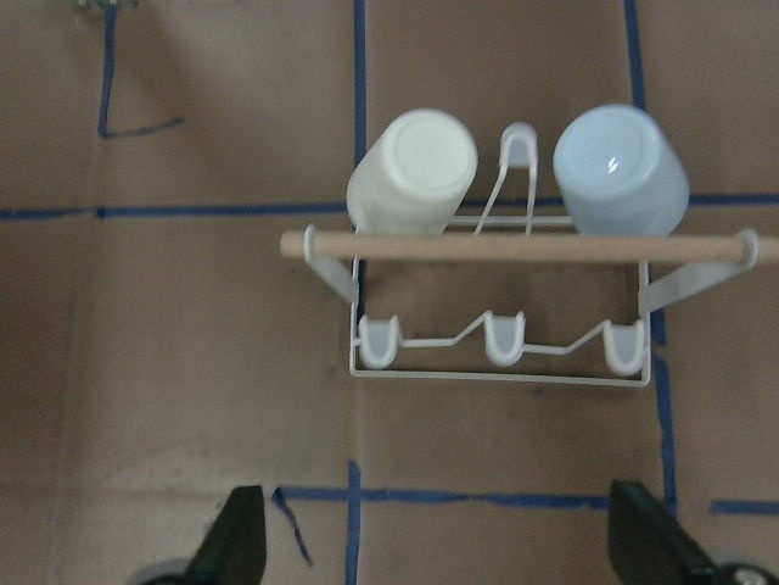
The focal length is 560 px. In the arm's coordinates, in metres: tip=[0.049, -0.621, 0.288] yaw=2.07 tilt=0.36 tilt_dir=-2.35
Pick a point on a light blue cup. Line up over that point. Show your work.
Light blue cup: pixel (621, 176)
Going straight down, the gripper lands at: (451, 460)
Offset right in the image ~ 0.106 m
Offset up in the image ~ 0.161 m
Image right, in the arm's axes = (cos(yaw), sin(yaw)) = (cos(2.07), sin(2.07)) = (-0.479, 0.878)
Image up, in the arm's axes = (-sin(yaw), cos(yaw)) = (-0.878, -0.479)
Move = offset right * image right + offset up * image up = 0.106 * (-0.479, 0.878) + 0.161 * (-0.878, -0.479) = (-0.192, 0.016) m
Goal = tip + move = (0.049, -0.621) + (-0.192, 0.016) = (-0.143, -0.605) m
Length of the move = sqrt((-0.192)**2 + 0.016**2) = 0.193 m
Lined up already (within 0.02 m)? 0.193 >= 0.02, so no
